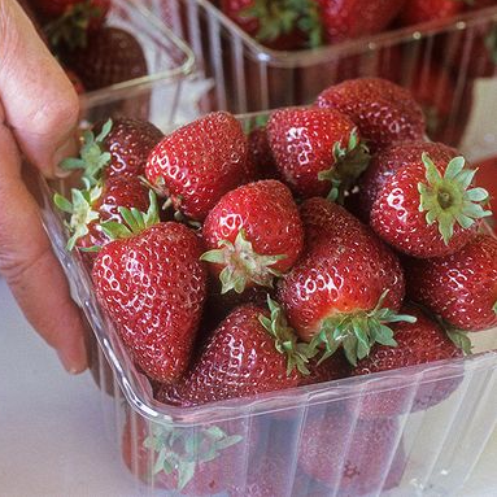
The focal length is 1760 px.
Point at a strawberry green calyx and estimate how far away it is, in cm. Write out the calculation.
Position in the image: (358, 331)
Edges: (312, 345), (414, 317)
Span in pixels = sqrt((414 - 312)^2 + (345 - 317)^2) = 106 px
Real span ≈ 2.8 cm
Depth = focal length * real span / span in pixels = 1760 * 2.8 / 106 = 46.5 cm
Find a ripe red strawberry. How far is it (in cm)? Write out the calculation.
Position in the image: (152, 290)
Edges: (139, 210), (168, 382)
Span in pixels = sqrt((168 - 139)^2 + (382 - 210)^2) = 174 px
Real span ≈ 4.6 cm
Depth = focal length * real span / span in pixels = 1760 * 4.6 / 174 = 46.5 cm
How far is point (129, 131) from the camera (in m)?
0.52
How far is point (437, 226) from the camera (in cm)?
46.5
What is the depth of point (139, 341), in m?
0.47
